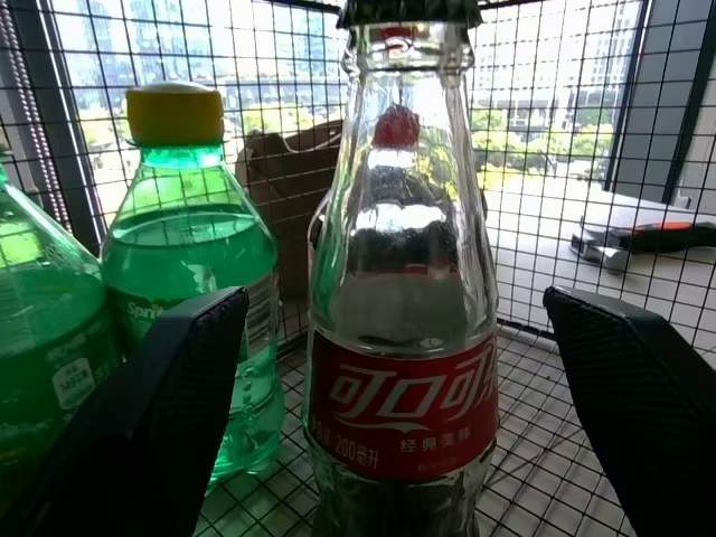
Query: Could you tell me how far apart the point at (228, 276) and the point at (134, 209) really are?
Result: Approx. 0.039 m
Query: Which is more close to camera, the point at (299, 488) or the green plastic bottle at (196, 269)?
Result: The green plastic bottle at (196, 269)
